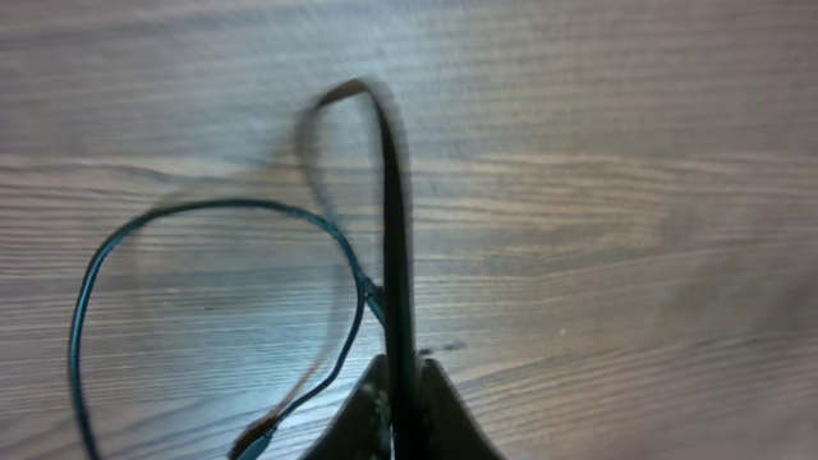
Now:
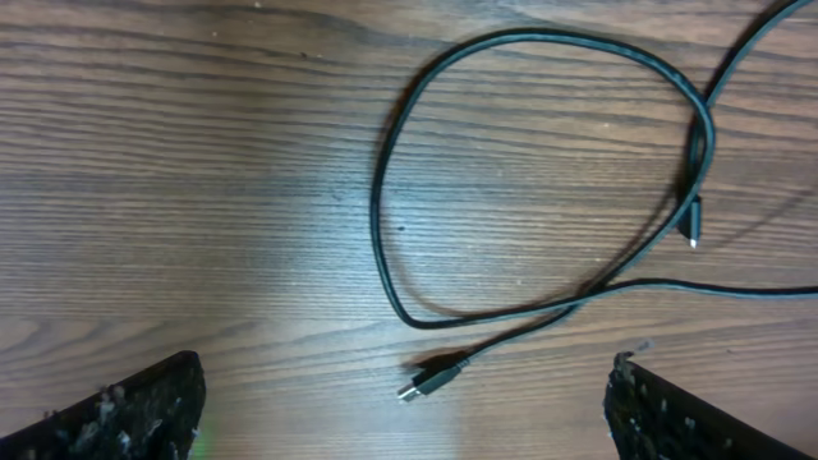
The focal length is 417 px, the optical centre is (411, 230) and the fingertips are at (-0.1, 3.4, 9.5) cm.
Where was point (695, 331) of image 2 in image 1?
[475, 379]
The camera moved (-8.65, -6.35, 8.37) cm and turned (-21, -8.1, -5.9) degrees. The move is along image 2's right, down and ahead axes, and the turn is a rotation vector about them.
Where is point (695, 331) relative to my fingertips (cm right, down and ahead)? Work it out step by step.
Same point in image 1: (475, 379)
Lens distortion: small
With the camera's turn undone = (475, 379) rotated by (21, 8.1, 5.9) degrees = (524, 231)
Parallax in x = 524 − 695 = -171 px
Pixels from centre = 524 − 411 = 113 px
Depth = (focal length × move right − pixels from centre × move ahead) ÷ parallax = (417 × (-8.65) − 113 × 8.37) ÷ (-171) = (-3607.05 − 945.81) ÷ (-171) = -4552.86 ÷ (-171) = 26.6 cm
Right of the camera ≈ 18.4 cm
Down from the camera ≈ 6.5 cm
From the fingertips = (right, down, depth) − fingertips = (18.4, 6.5, 26.6) − (-0.1, 3.4, 9.5) = (18.5, 3.1, 17.1) cm
If I closed now, would that point be between the fingertips? no
